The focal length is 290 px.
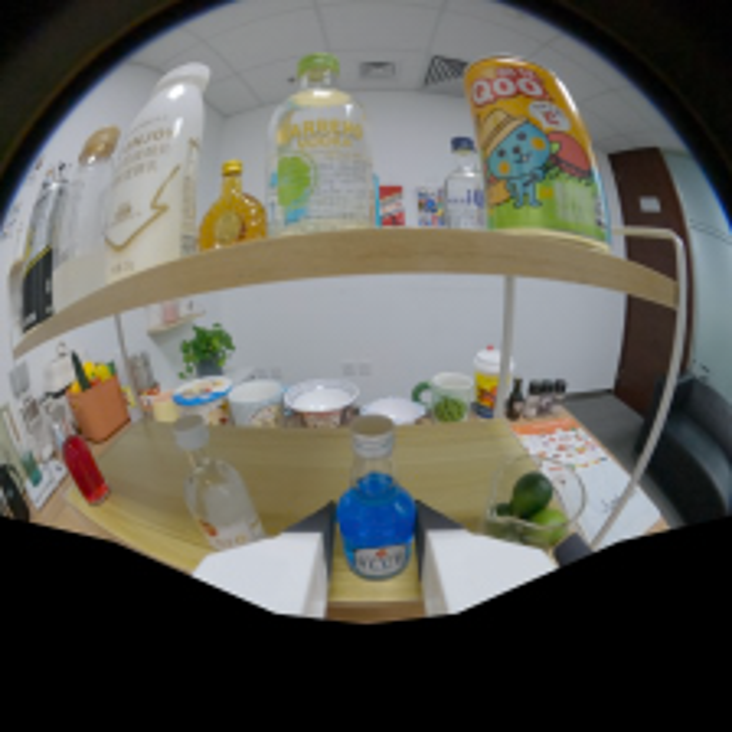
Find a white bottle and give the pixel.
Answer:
(148, 184)

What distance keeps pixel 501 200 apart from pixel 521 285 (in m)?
2.118

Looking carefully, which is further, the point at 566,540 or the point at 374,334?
the point at 374,334

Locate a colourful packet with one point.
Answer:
(534, 138)

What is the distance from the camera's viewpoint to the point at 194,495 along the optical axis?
0.118 m

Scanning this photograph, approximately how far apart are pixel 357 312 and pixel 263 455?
5.656 feet

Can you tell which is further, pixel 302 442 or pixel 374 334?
pixel 374 334

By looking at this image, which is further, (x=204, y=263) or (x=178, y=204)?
(x=178, y=204)

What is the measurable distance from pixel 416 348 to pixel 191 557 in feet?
6.371

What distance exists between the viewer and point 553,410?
1.874ft

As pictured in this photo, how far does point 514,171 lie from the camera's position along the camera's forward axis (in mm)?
68

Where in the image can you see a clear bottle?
(210, 491)

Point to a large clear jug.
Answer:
(321, 158)

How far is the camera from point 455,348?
6.522 feet

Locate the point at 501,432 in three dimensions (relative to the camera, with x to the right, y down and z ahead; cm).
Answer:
(14.1, 6.8, 26.9)

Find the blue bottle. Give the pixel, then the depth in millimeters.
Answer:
(377, 521), 117 millimeters

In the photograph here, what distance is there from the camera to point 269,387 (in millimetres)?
593

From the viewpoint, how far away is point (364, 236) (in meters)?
0.059

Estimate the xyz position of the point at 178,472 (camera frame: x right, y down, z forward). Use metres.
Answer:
(-0.183, 0.101, 0.219)

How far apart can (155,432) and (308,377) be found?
1799 millimetres

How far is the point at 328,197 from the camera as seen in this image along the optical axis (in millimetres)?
73

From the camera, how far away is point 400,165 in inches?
61.33
